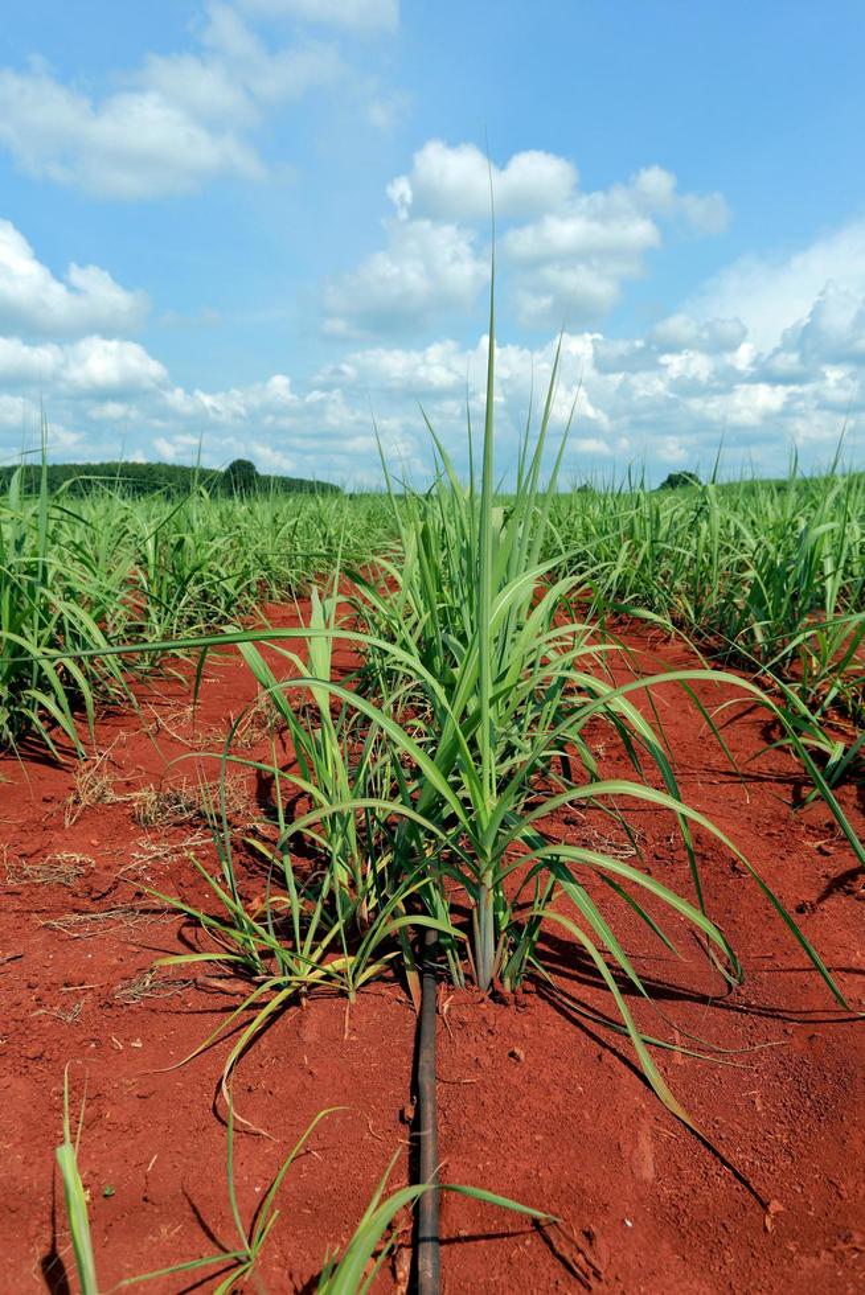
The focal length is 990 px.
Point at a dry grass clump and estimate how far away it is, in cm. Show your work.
Location: (106, 921)
Endpoints: (42, 924), (172, 915)
Span in the image = √((172 - 42)² + (924 - 915)²) = 130 px
Actual span ≈ 19.0 cm
Depth = focal length · actual span / span in the image = 990 · 19.0 / 130 = 144.7 cm
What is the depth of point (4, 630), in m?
1.898
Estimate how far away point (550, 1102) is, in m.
1.150
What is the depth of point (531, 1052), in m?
1.207
